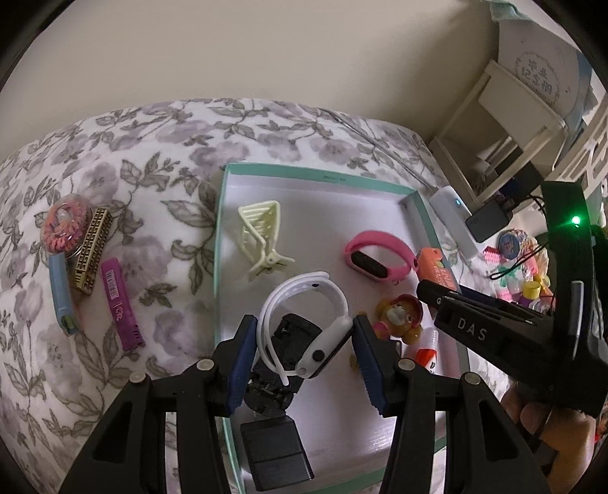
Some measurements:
1. Who's farther from the camera here, the spot at pixel (216, 263) or the spot at pixel (402, 232)?
the spot at pixel (402, 232)
2. From the spot at pixel (474, 283), how far is the spot at pixel (361, 277)? I need it in centimeters. Roughly is fine.
20 cm
3. Which one is closer up, the spot at pixel (338, 431) or the spot at pixel (475, 364)?
the spot at pixel (338, 431)
4. The spot at pixel (363, 307) is how far from the camera? I need it in centimeters. Roughly is fine.
21 cm
5. I'd like the distance from the camera to the spot at pixel (474, 283). I need it in centimeters. Roughly is fine.
27 cm
